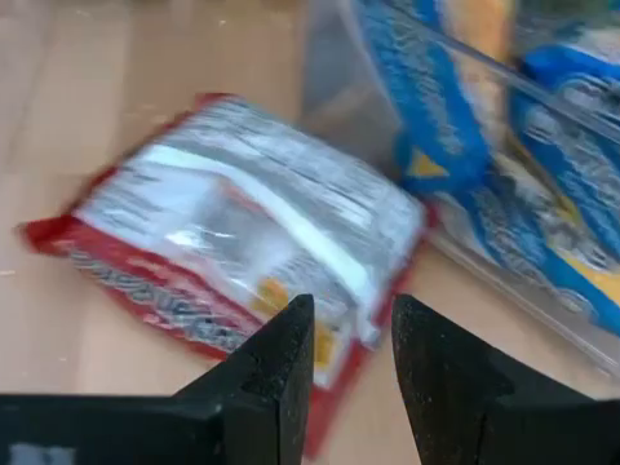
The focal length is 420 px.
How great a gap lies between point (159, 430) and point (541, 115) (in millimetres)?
174

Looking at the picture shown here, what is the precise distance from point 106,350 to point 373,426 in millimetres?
114

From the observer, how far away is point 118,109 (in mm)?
250

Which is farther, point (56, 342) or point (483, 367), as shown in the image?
point (56, 342)

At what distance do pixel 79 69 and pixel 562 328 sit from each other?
1.038 feet

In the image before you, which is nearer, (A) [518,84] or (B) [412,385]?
(B) [412,385]

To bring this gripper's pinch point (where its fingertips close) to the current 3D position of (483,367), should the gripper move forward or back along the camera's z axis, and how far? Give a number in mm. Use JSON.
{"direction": "back", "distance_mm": 43}

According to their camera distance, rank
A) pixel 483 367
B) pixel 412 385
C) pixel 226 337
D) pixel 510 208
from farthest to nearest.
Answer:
pixel 510 208 > pixel 226 337 > pixel 412 385 > pixel 483 367

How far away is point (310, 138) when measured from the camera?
0.638 feet

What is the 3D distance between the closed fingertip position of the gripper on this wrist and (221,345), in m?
0.065

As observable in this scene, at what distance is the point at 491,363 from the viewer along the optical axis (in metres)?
0.068

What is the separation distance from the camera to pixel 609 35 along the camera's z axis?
147mm

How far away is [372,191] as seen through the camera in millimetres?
180

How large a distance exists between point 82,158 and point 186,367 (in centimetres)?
13.2

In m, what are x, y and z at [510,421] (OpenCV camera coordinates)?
(0.026, 0.024, 0.053)

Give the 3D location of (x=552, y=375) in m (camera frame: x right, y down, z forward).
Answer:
(0.112, 0.066, 0.190)

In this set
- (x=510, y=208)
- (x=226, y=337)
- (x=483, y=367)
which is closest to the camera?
(x=483, y=367)

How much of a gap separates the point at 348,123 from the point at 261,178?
0.325 feet

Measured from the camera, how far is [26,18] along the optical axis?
28.6cm

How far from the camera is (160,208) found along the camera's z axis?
0.157 metres

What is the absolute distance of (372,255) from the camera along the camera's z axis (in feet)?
0.548

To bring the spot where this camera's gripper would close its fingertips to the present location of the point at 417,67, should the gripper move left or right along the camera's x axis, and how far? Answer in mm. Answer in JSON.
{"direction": "right", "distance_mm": 31}

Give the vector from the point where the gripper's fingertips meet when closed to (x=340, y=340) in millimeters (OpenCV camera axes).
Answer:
(0, 19, 44)

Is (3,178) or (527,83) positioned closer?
(527,83)

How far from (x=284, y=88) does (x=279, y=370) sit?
24.5 centimetres

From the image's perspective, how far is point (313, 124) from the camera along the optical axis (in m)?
0.257

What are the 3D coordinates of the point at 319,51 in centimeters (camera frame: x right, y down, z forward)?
(0.5, -9.2, 21.1)
